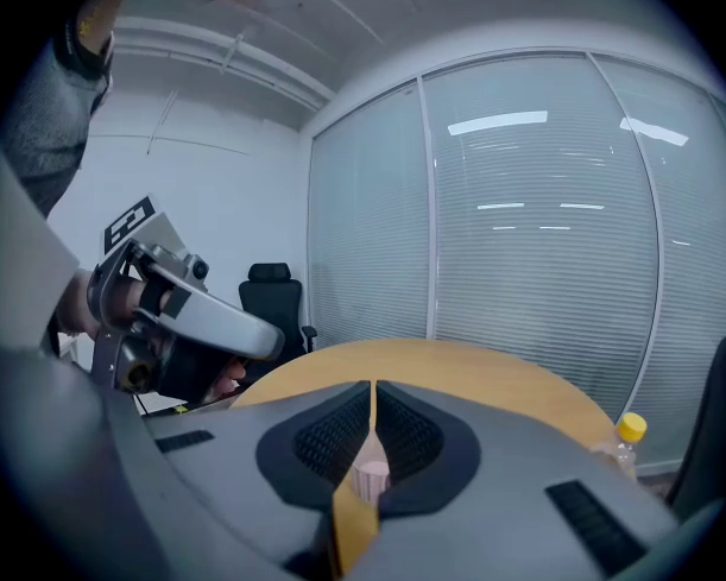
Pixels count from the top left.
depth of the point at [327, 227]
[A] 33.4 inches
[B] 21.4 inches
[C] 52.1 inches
[C]
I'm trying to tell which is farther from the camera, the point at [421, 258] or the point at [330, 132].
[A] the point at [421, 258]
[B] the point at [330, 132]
[B]
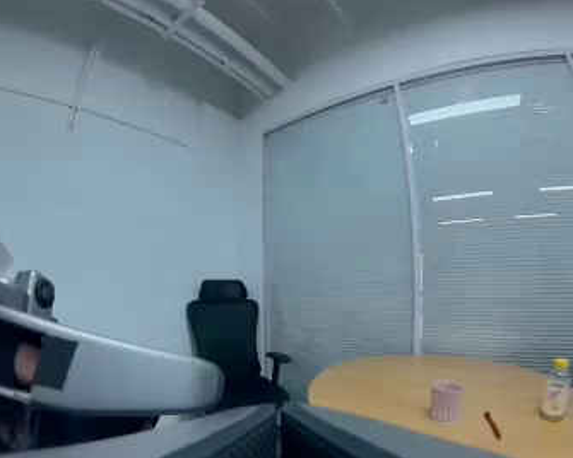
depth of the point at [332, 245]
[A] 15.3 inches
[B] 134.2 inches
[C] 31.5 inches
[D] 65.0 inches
[D]
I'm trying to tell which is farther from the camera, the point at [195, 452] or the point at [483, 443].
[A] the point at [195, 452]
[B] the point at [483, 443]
[B]
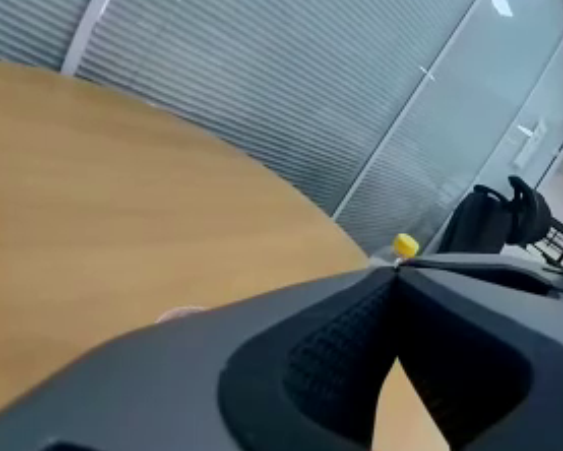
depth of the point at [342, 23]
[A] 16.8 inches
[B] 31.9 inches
[B]
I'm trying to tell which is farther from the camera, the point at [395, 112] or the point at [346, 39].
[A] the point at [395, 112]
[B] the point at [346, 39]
[A]
